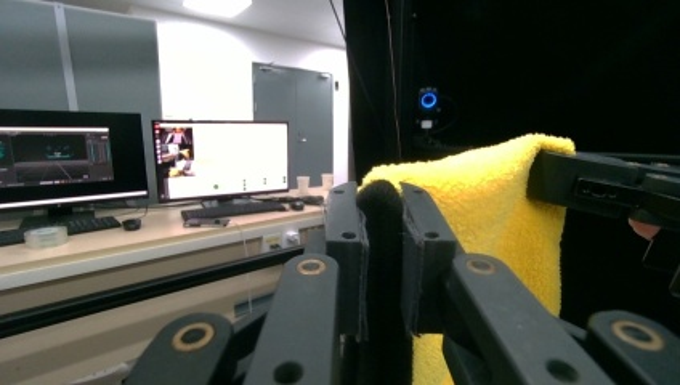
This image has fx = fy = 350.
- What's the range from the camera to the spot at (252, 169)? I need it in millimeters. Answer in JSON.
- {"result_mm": 1659}
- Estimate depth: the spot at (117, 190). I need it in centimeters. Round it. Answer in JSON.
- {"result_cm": 140}
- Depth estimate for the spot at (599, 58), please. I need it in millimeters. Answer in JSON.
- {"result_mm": 941}
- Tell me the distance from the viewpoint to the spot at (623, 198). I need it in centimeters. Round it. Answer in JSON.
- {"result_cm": 15}
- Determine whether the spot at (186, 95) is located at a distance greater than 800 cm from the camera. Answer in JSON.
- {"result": false}
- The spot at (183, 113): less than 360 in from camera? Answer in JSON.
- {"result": true}
